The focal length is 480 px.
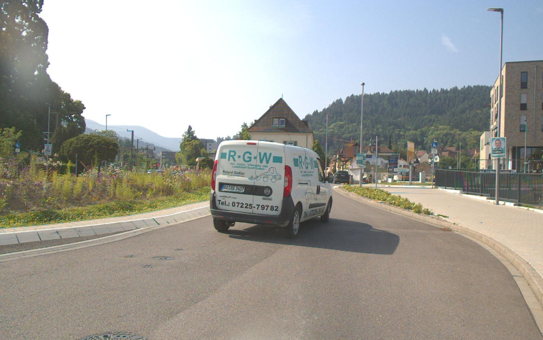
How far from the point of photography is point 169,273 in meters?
6.58

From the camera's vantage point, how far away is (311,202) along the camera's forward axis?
1055 centimetres

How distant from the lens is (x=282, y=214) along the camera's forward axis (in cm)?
898

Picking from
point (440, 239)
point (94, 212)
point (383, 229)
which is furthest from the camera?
point (94, 212)

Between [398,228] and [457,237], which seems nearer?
[457,237]

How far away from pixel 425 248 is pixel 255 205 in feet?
11.0

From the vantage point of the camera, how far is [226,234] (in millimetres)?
9809

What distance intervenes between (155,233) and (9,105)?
43942 millimetres

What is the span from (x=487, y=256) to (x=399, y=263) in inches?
80.8

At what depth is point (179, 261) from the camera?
734 centimetres

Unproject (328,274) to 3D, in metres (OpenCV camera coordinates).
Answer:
(0.80, 1.40, 6.85)

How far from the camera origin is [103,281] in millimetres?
6112

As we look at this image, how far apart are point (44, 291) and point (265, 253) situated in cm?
349

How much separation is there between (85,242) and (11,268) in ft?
6.29

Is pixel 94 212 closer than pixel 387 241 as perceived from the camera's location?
No

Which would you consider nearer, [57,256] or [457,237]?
[57,256]

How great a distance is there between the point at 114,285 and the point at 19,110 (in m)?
56.5

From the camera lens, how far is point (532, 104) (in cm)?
7238

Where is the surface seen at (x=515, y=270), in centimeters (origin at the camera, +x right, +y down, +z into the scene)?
(380, 149, 753)

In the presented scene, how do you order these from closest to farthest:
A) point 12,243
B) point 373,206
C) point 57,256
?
point 57,256 → point 12,243 → point 373,206

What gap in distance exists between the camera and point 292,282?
6341mm

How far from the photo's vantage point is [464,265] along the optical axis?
304 inches

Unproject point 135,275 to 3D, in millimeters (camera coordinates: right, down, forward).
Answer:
(-1809, 1342, 6439)
